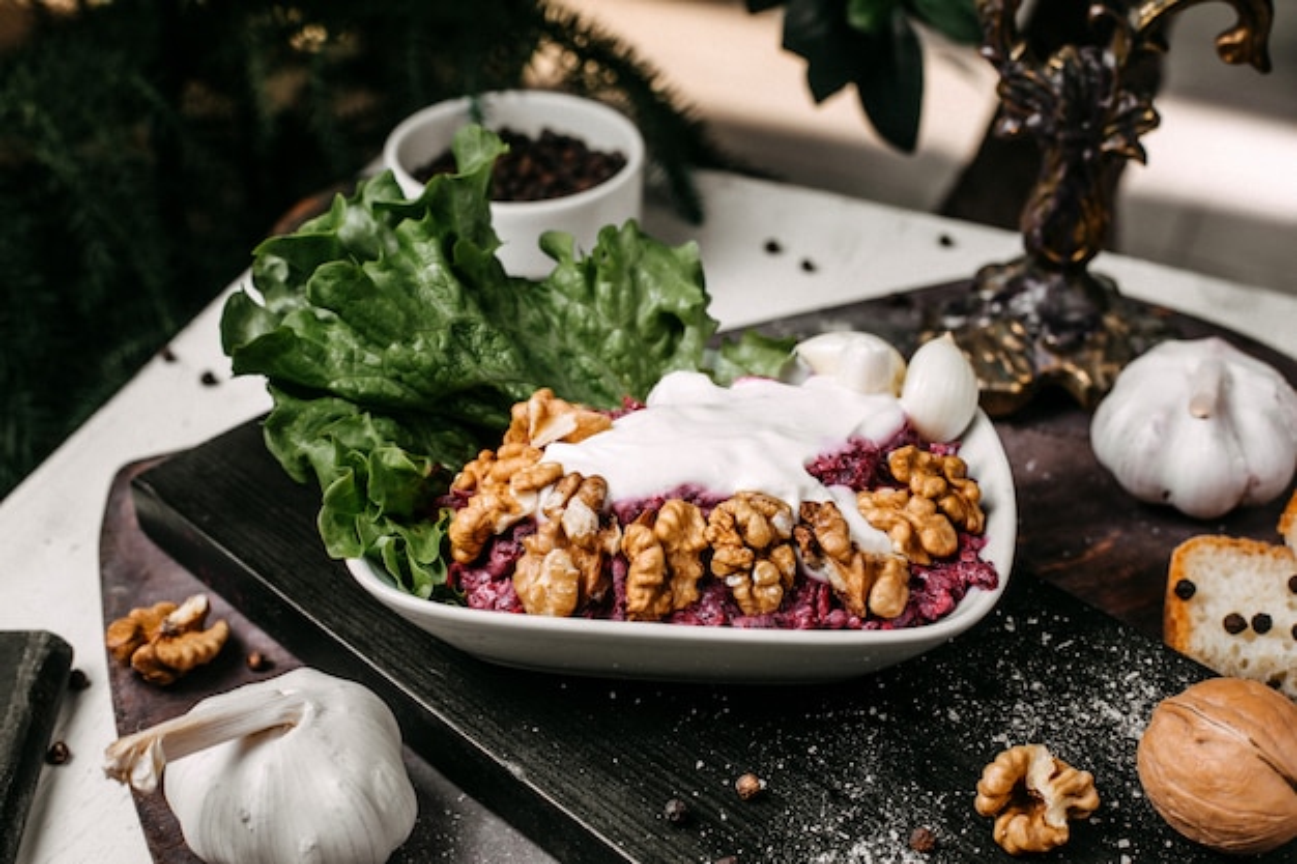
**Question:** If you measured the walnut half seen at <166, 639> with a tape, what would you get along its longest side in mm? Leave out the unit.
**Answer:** 32

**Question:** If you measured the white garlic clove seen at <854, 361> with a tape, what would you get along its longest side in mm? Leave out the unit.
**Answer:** 30

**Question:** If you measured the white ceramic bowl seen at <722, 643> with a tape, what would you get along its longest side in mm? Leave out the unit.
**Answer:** 151

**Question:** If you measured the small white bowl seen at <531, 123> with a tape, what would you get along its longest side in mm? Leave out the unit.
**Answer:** 89

